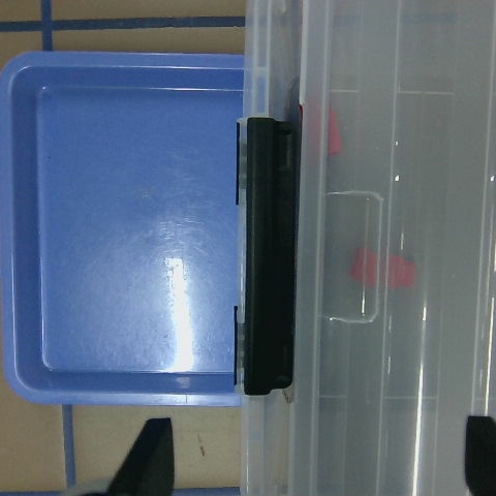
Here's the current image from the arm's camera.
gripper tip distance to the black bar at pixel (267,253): 16.2cm
